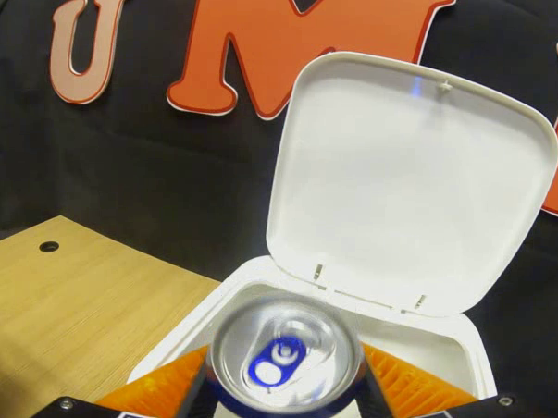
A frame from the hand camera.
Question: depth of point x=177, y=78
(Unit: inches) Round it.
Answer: The camera is 15 in from point x=177, y=78.

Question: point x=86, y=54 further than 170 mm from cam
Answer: Yes

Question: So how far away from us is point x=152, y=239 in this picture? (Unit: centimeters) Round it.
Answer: Maybe 60 cm.

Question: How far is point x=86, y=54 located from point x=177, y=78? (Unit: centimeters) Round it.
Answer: About 25 cm.

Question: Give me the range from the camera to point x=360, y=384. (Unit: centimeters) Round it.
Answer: 10 cm, roughly.

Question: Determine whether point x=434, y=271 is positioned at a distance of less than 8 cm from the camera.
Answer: No

